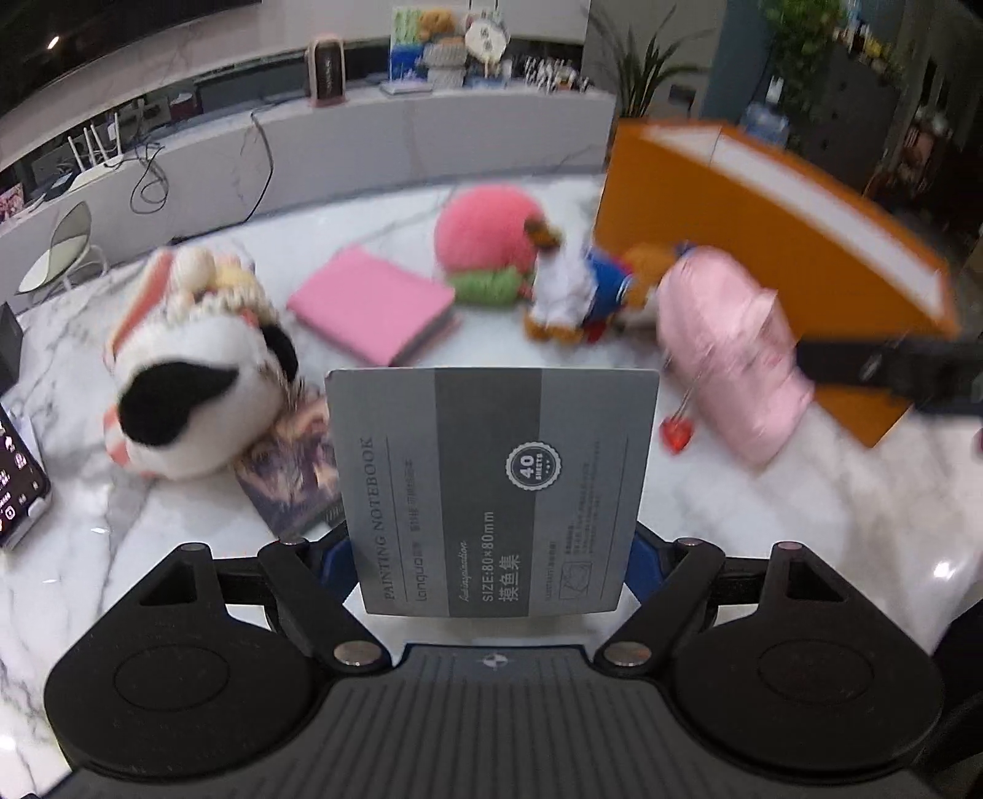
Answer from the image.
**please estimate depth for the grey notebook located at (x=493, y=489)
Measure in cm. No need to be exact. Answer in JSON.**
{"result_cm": 11}

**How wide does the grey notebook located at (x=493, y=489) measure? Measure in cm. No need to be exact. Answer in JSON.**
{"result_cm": 7}

